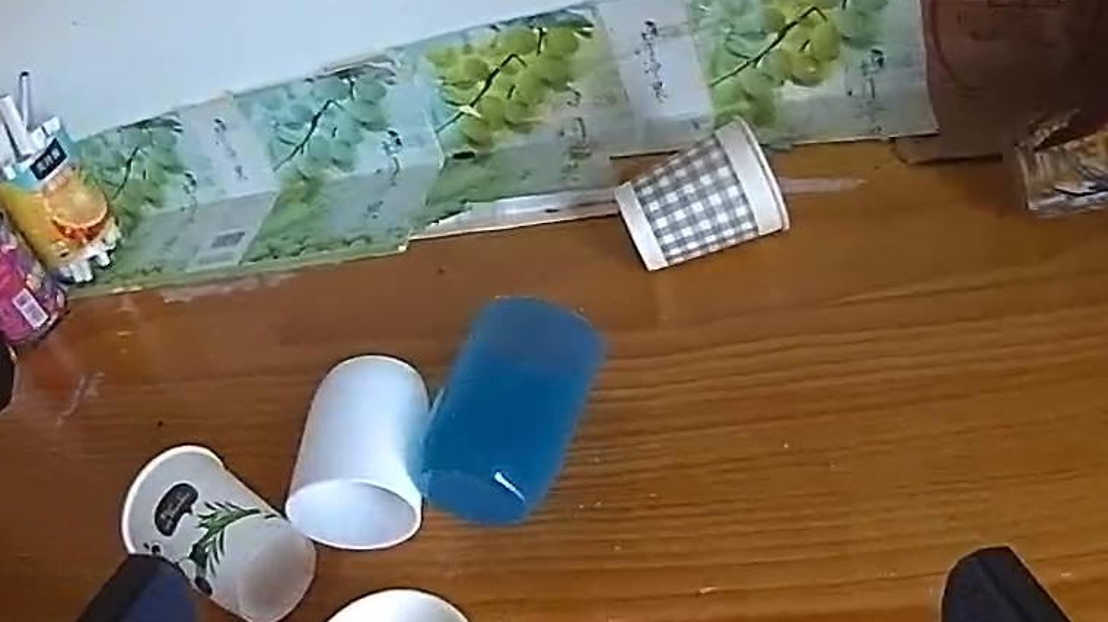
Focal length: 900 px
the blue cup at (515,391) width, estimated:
0.06 m.
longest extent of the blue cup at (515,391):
0.11 m.
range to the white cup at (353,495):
0.41 m.
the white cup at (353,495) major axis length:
0.10 m.
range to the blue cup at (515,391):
0.42 m.
